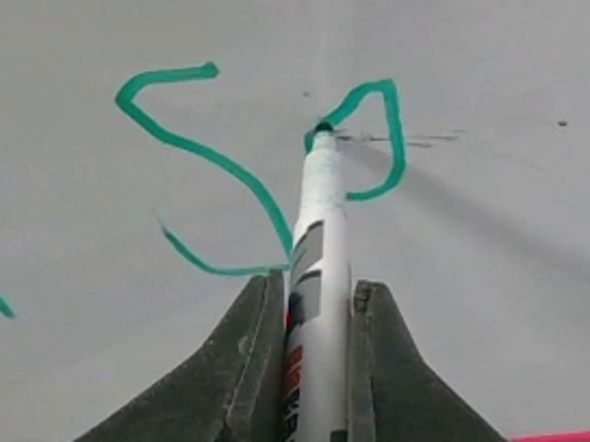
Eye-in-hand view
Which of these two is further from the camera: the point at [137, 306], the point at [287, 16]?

the point at [137, 306]

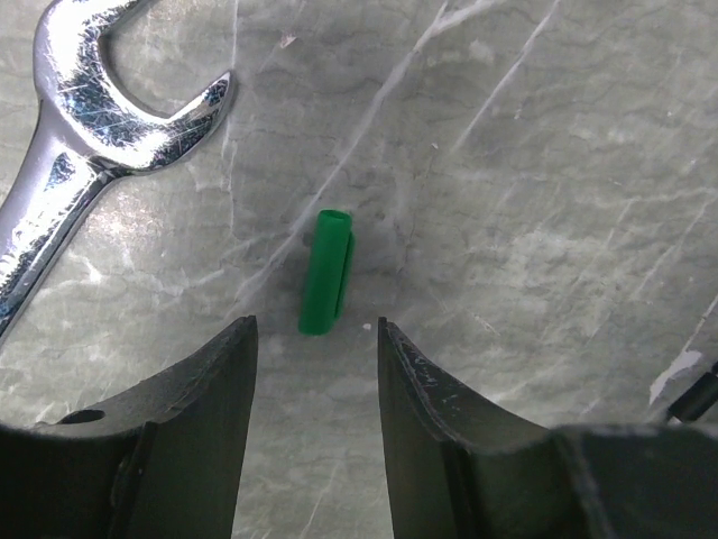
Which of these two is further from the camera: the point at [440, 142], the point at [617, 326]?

the point at [617, 326]

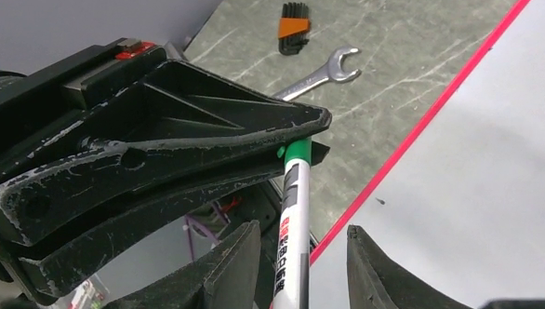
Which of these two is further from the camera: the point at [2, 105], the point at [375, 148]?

the point at [375, 148]

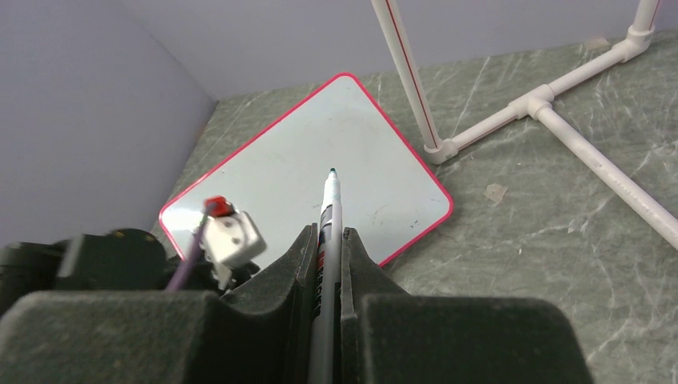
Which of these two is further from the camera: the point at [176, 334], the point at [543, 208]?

the point at [543, 208]

